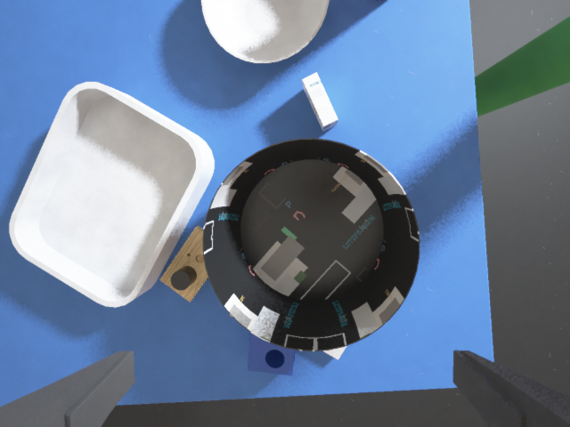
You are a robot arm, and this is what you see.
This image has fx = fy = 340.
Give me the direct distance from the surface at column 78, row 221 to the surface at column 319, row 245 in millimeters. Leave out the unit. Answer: 371
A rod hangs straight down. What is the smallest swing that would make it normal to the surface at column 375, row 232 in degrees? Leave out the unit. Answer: 0
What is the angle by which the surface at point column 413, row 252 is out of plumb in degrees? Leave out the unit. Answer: 2
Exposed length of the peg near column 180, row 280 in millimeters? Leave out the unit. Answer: 27
